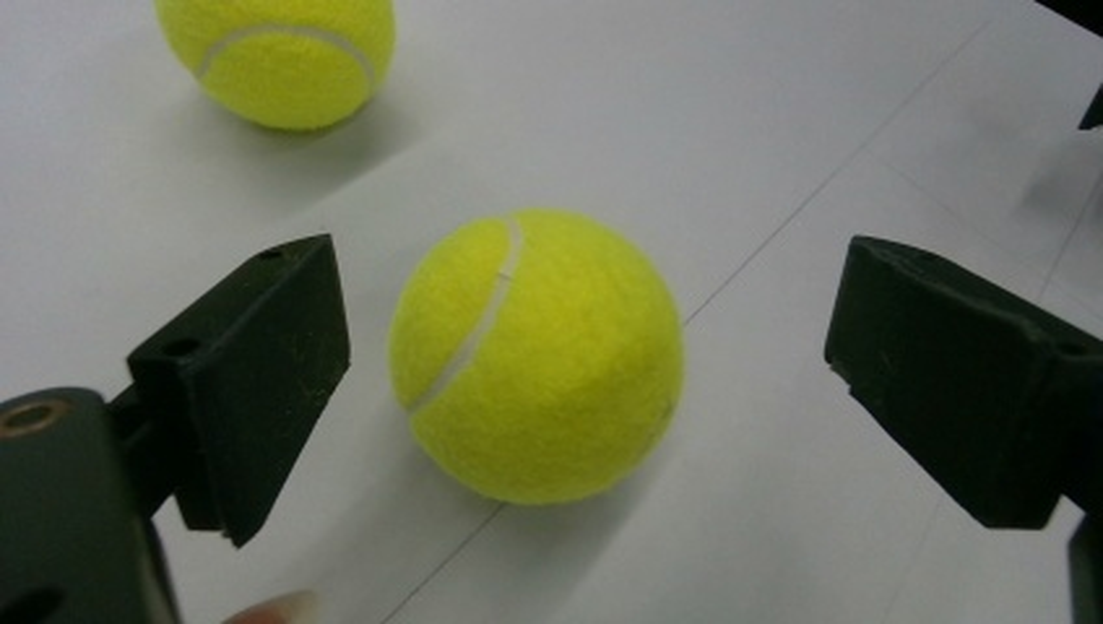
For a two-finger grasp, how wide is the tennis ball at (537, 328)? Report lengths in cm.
5.9 centimeters.
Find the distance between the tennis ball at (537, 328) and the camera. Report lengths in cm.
10.1 centimeters.
